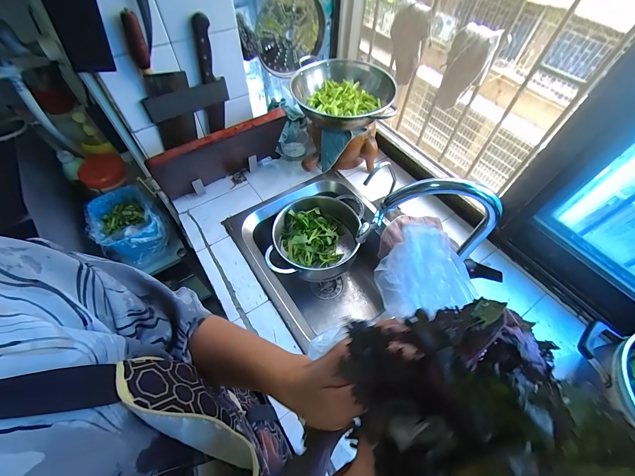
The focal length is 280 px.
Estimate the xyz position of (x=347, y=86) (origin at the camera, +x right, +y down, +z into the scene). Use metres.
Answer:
(0.087, -0.445, 0.812)

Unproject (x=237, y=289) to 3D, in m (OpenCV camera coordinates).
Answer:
(-0.198, 0.127, 0.684)

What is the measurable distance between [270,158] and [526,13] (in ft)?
3.470

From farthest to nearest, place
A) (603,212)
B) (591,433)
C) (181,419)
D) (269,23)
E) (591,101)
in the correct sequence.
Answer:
1. (269,23)
2. (603,212)
3. (591,101)
4. (181,419)
5. (591,433)

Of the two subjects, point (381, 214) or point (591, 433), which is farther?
point (381, 214)

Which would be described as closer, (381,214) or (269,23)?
(381,214)

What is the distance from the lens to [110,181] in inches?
33.06

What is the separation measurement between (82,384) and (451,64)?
86.9cm

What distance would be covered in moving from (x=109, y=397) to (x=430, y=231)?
272 millimetres

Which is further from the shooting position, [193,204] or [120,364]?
[193,204]

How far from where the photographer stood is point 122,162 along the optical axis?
33.60 inches

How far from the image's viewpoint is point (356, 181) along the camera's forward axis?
900 millimetres

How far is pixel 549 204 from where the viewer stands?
2.002 ft

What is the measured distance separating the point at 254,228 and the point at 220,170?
205mm

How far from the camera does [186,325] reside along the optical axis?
12.31 inches

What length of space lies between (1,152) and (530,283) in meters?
1.417

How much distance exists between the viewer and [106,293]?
24.1 centimetres

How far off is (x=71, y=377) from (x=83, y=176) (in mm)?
869

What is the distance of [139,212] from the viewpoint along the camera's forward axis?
844 mm

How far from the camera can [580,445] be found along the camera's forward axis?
0.156 meters

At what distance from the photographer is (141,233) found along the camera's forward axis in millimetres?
780

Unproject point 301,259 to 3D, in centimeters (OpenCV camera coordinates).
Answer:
(-4.6, 6.3, 81.4)

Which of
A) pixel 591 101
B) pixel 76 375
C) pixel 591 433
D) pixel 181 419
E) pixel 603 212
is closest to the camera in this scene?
pixel 591 433
